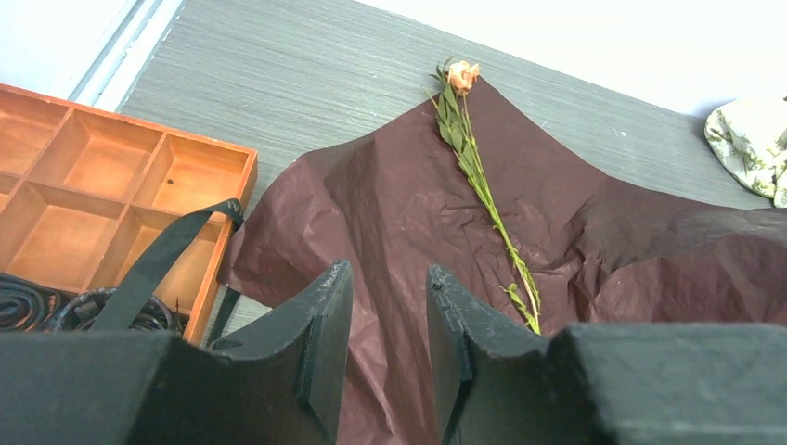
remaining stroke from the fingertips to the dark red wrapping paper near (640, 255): 17.7 cm
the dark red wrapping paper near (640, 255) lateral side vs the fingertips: Right
